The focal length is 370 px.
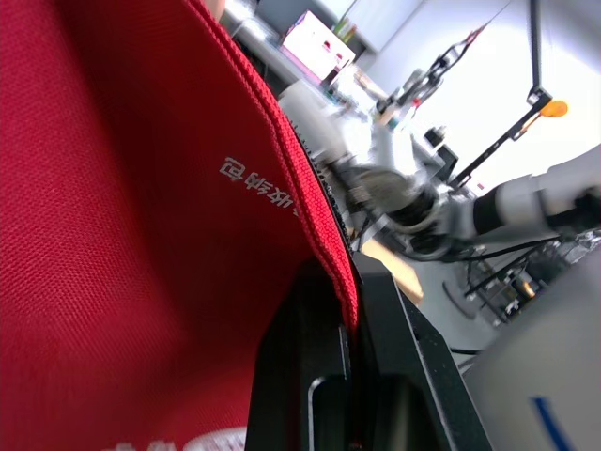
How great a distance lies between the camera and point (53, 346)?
0.095 metres

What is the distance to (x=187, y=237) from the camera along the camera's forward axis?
99 mm

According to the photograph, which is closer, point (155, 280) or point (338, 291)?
point (338, 291)

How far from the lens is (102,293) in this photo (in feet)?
0.317

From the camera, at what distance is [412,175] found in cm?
32.8

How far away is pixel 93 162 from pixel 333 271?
67 mm

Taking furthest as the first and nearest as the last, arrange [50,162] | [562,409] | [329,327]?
[562,409], [50,162], [329,327]

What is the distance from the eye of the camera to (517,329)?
294mm

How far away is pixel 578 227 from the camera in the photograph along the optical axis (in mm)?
317

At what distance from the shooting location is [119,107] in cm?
9.0

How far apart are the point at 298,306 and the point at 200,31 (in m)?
0.053

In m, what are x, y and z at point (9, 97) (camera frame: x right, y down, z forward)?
(-0.065, -0.029, 0.081)

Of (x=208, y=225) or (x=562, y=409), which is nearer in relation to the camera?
(x=208, y=225)

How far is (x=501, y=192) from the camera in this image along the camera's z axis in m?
0.365

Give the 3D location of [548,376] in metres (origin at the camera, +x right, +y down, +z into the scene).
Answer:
(0.170, 0.103, 0.252)

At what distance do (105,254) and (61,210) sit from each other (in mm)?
15

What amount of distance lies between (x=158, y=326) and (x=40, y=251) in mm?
35

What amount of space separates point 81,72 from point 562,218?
0.370 metres

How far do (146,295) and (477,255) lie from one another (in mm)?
410

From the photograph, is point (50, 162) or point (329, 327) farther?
point (50, 162)

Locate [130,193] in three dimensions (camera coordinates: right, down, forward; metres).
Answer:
(-0.045, -0.009, 0.096)

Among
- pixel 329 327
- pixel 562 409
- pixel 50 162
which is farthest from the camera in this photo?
pixel 562 409

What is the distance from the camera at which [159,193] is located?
0.316ft
